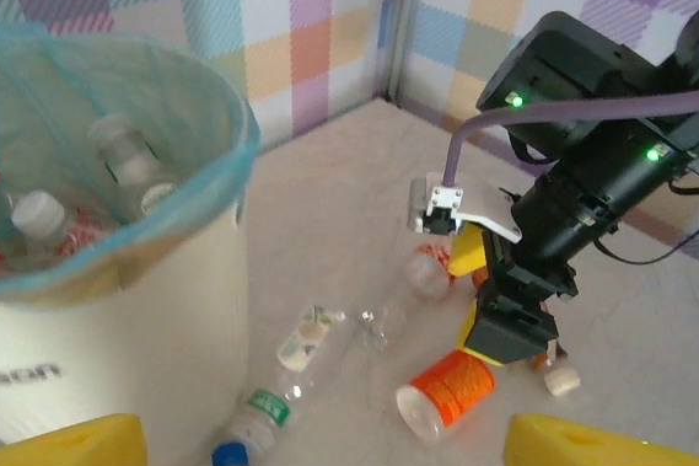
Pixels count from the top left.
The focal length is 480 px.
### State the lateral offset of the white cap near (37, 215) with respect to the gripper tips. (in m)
left: 0.203 m

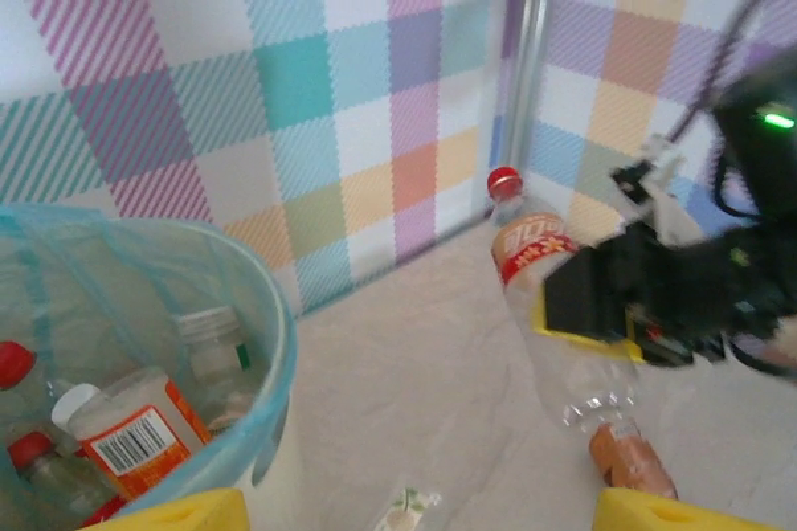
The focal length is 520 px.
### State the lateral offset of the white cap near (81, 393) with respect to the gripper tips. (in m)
left: 0.223 m

